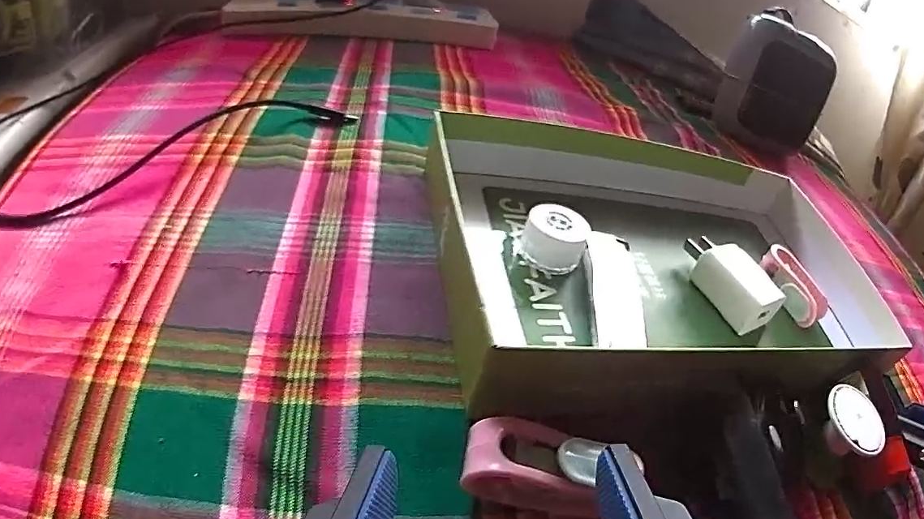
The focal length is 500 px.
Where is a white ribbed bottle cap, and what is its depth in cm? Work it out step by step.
Position in the image: (555, 232)
Endpoints: (523, 229), (584, 249)
Span in pixels = sqrt((584 - 523)^2 + (249 - 229)^2) = 64 px
Physical span: about 2.7 cm
Depth = focal length * physical span / span in pixels = 500 * 2.7 / 64 = 21.1 cm
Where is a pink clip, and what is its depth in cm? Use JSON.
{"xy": [807, 306], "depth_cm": 22.9}
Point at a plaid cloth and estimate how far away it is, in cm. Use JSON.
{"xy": [118, 390], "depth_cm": 13.2}
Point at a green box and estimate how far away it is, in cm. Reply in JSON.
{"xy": [658, 195], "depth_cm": 27.9}
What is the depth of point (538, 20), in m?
0.494
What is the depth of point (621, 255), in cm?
21.6
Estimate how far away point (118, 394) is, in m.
0.131
